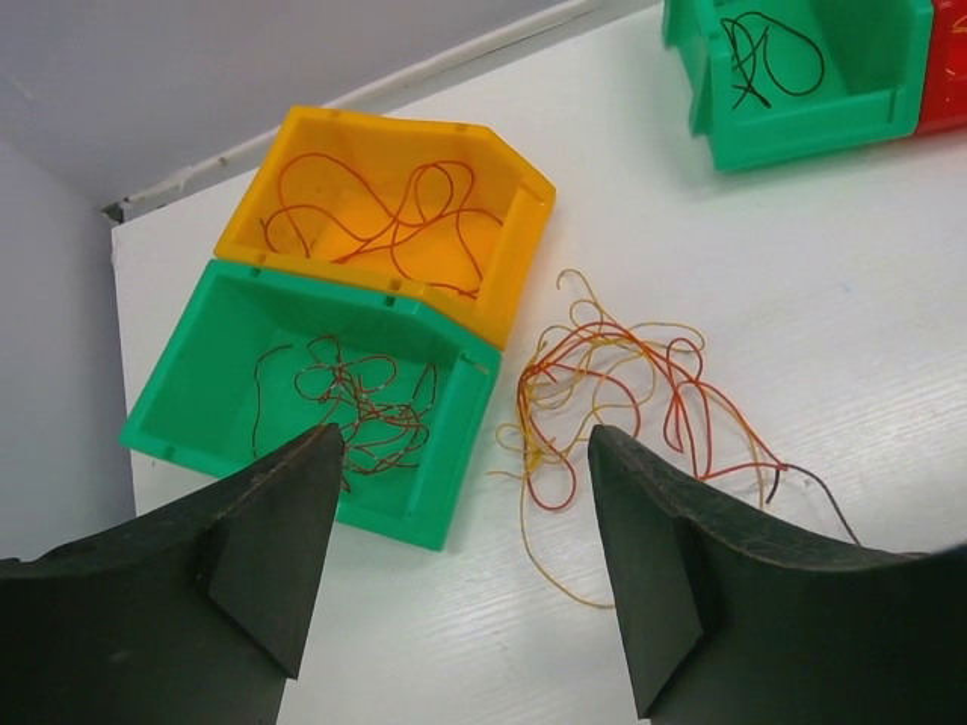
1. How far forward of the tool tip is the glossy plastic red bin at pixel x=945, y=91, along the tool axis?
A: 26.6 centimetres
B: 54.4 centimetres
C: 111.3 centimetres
A
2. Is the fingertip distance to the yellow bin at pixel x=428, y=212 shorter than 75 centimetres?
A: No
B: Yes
B
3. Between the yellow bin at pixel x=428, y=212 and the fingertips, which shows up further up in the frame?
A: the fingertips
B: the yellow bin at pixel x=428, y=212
B
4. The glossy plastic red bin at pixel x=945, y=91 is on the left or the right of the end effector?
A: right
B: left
A
